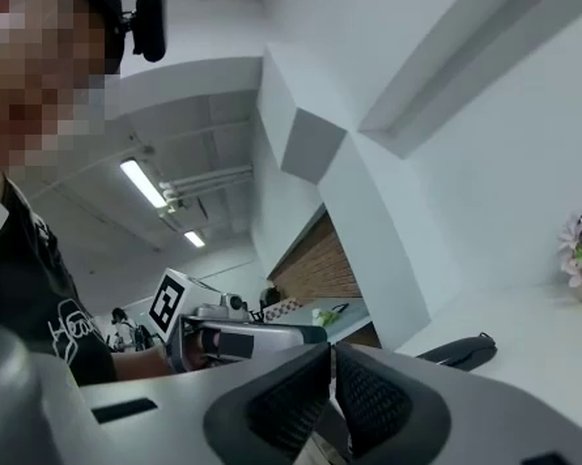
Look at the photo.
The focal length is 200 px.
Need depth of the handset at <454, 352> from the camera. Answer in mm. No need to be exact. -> 240 mm.
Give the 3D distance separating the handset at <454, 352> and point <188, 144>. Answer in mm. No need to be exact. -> 3102 mm.
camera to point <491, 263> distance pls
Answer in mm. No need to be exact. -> 411 mm.
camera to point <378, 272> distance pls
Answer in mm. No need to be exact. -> 718 mm.
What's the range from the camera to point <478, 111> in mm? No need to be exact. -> 348 mm.
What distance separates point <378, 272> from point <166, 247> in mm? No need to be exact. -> 5756 mm.
